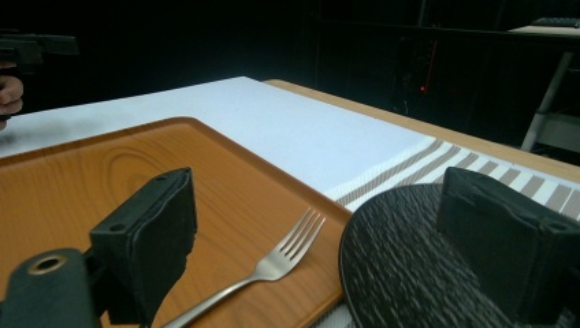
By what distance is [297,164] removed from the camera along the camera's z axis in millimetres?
361

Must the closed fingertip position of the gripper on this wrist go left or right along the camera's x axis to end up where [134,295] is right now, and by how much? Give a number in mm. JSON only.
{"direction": "left", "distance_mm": 42}

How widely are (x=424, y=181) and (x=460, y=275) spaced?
0.476ft

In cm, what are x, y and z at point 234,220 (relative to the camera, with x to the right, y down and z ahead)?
(-4.9, 5.1, 26.5)

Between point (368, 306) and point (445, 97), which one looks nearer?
point (368, 306)

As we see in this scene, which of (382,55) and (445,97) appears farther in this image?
(445,97)

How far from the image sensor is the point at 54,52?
1.341 feet

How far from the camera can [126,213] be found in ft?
0.22

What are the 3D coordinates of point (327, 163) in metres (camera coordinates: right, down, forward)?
(0.046, -0.001, 0.363)

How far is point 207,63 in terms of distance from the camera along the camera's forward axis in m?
0.88

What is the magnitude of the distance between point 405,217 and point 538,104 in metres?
1.66

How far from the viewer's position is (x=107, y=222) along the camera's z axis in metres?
0.06

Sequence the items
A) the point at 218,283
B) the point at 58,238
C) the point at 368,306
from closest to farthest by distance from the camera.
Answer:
the point at 368,306 < the point at 218,283 < the point at 58,238

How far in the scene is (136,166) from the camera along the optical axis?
34.9 cm

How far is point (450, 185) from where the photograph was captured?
8.7 cm

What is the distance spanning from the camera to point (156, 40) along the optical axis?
2.458 feet

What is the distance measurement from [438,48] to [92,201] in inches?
78.91

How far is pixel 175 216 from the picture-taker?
78mm

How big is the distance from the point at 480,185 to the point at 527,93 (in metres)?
1.80

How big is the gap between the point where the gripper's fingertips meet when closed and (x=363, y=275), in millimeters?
100

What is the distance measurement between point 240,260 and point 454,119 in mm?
1902

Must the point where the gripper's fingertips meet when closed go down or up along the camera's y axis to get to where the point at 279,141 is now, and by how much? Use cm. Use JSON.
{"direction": "up", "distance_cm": 3.8}

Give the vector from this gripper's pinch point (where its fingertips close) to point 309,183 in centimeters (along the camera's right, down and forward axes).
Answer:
(1.3, 1.5, 21.0)

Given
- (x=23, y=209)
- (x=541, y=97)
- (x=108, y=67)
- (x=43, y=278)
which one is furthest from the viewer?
(x=541, y=97)

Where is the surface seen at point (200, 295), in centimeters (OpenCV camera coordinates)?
(-5.9, 8.8, 19.7)

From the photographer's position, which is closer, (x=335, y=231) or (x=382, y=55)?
(x=335, y=231)

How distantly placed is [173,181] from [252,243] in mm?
166
